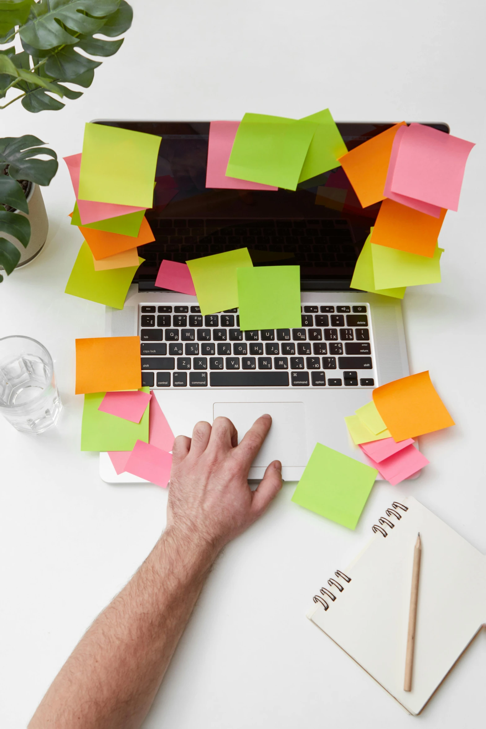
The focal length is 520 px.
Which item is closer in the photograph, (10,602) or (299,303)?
(10,602)

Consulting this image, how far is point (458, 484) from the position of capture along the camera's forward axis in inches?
28.4

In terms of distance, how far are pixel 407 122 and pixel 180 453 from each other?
59 cm

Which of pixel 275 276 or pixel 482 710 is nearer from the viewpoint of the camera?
pixel 482 710

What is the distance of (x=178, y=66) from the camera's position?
95 centimetres

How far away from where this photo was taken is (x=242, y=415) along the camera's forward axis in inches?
29.4

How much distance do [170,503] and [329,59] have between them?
32.7 inches

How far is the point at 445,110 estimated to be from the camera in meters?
0.93

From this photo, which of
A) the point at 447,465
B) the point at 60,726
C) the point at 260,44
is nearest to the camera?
the point at 60,726

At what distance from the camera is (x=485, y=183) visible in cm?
88

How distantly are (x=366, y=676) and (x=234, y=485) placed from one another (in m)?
0.27

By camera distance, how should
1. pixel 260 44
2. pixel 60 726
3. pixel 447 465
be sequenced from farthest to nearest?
pixel 260 44
pixel 447 465
pixel 60 726

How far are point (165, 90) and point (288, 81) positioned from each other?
8.7 inches

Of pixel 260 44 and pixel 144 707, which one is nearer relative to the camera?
pixel 144 707

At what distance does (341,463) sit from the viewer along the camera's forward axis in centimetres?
72

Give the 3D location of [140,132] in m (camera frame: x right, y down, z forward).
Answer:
(-0.12, -0.28, 0.63)

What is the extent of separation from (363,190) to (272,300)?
0.66 ft

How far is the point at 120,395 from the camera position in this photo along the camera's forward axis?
0.75m

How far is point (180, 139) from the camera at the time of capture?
64 cm

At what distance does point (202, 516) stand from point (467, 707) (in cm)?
38

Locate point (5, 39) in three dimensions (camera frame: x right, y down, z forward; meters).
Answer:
(-0.24, -0.33, 0.54)

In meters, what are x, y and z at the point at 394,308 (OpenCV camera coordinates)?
(0.23, -0.09, 0.81)

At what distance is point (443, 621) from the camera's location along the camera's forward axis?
646 millimetres
